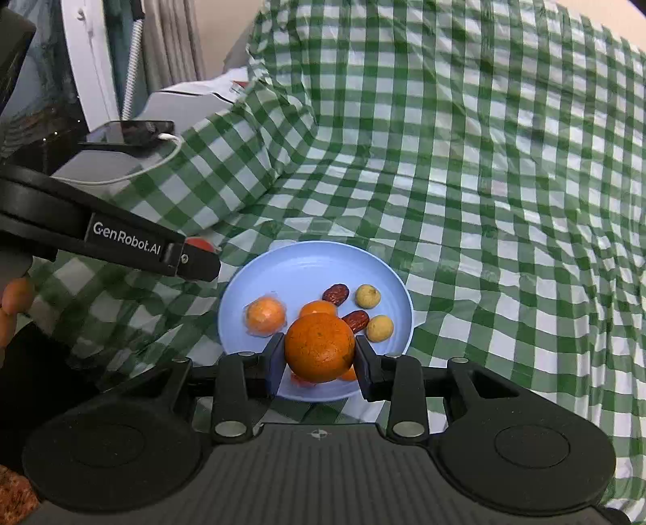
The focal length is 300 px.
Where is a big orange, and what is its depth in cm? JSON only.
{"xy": [318, 347], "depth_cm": 12.0}
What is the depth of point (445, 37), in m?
0.428
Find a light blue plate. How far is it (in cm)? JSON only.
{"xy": [306, 266], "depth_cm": 36.5}
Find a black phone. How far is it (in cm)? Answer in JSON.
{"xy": [129, 133], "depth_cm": 32.6}
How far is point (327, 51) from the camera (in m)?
0.510
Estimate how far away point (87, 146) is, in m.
0.313
